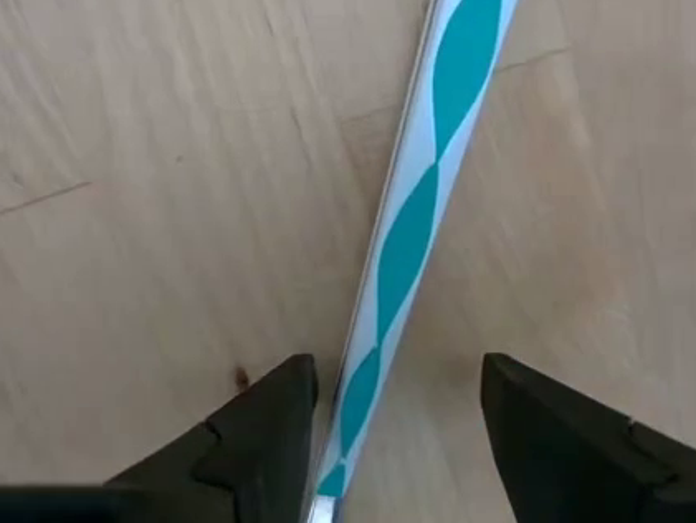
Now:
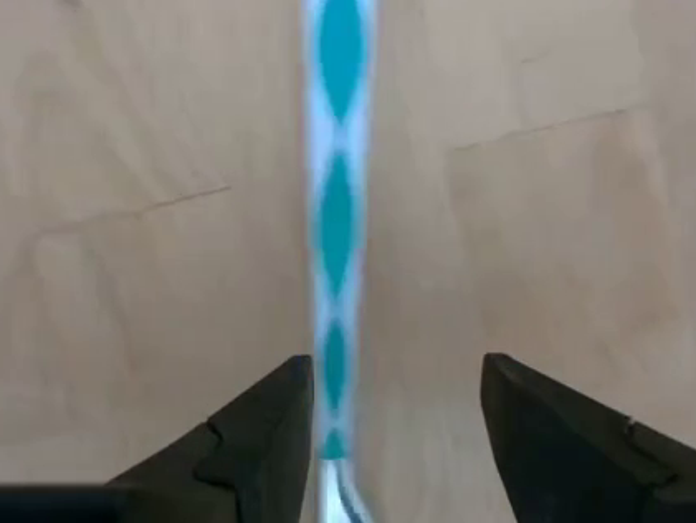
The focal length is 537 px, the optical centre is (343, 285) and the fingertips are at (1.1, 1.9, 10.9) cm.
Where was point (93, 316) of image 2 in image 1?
out of view
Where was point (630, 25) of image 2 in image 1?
out of view
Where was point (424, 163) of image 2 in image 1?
[314, 133]
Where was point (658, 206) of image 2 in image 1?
[583, 165]
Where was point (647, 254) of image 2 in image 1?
[575, 221]
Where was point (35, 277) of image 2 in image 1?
out of view
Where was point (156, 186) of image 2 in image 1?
out of view
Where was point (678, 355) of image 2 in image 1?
[616, 330]
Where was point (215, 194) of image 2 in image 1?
[73, 192]
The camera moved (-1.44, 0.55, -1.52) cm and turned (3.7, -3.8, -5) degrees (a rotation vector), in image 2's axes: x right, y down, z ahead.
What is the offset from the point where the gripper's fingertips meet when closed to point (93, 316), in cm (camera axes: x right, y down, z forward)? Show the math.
Same point in image 1: out of view, so can't triangulate
Estimated depth ≈ 12.3 cm
Right of the camera = (x − centre x) × depth ÷ focal length = (93 − 343) × 12.3 ÷ 537 = -5.7 cm
Down from the camera = (y − centre y) × depth ÷ focal length = (316 − 285) × 12.3 ÷ 537 = 0.7 cm
From the fingertips = (right, down, depth) − fingertips = (-5.7, 0.7, 12.3) − (1.1, 1.9, 10.9) = (-6.8, -1.2, 1.4) cm
Between the fingers? no
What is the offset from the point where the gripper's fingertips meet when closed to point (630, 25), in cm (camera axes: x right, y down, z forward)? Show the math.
Same point in image 1: out of view, so can't triangulate
Estimated depth ≈ 11.9 cm
Right of the camera = (x − centre x) × depth ÷ focal length = (630 − 343) × 11.9 ÷ 537 = 6.4 cm
Down from the camera = (y − centre y) × depth ÷ focal length = (25 − 285) × 11.9 ÷ 537 = -5.8 cm
From the fingertips = (right, down, depth) − fingertips = (6.4, -5.8, 11.9) − (1.1, 1.9, 10.9) = (5.3, -7.7, 1.0) cm
Between the fingers? no
